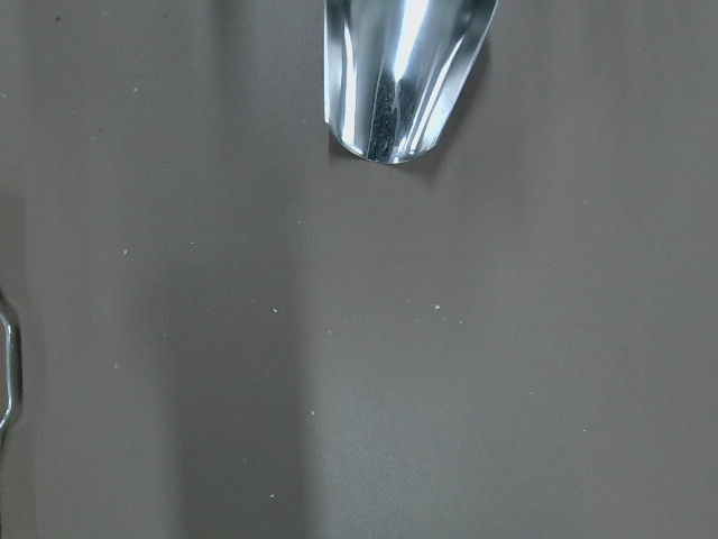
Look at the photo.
Query: please estimate depth for point column 588, row 113
Use a full sentence.
Result: Point column 588, row 113 has a depth from the camera of 32.3cm.
Query: Check: point column 671, row 466 nearer than 50cm to camera?
Result: yes
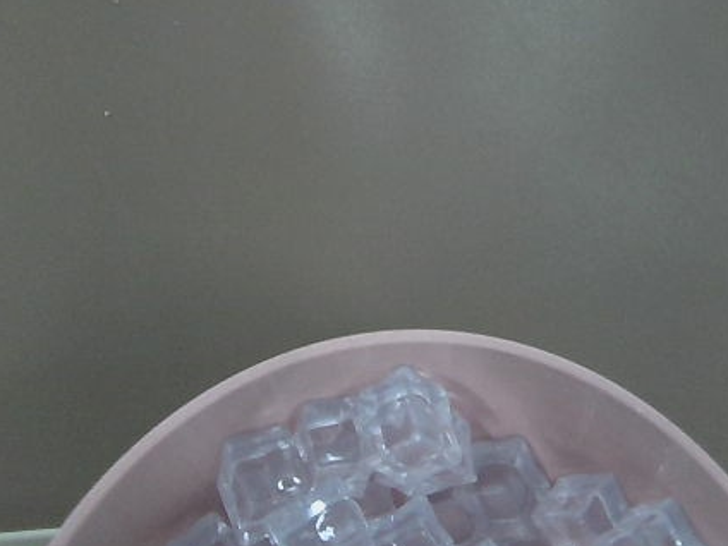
Query: please estimate depth for point column 515, row 354
Use a full sentence.
Result: Point column 515, row 354 has a depth from the camera of 20.8cm.
Query: Check: point column 639, row 337 nearer than 50cm to camera?
Result: yes
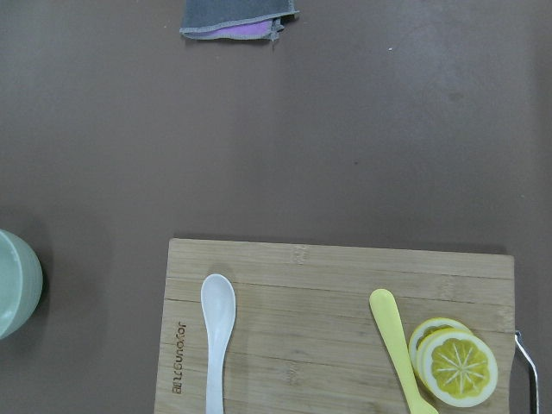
Query: please estimate depth for point column 374, row 24
Use a full sentence.
Result: Point column 374, row 24 has a depth from the camera of 41.3cm.
Query: Check: point column 354, row 76 nearer than 100cm to camera?
Result: yes
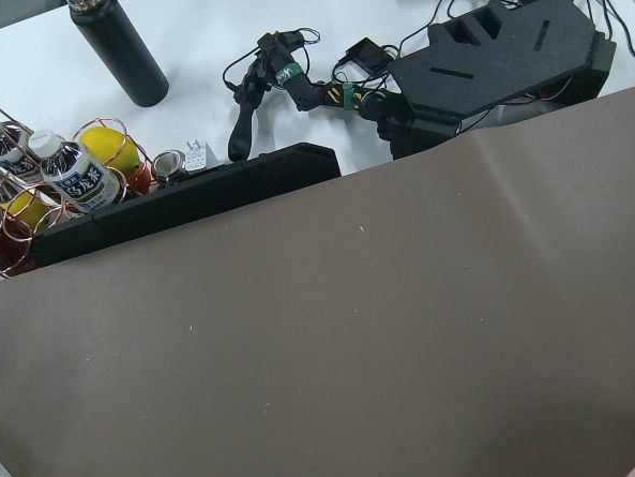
Query: please estimate depth for point column 453, row 179
Use a full sentence.
Result: Point column 453, row 179 has a depth from the camera of 56.2cm.
Query: Check: point column 601, row 5 nearer than 30cm to camera?
Result: no
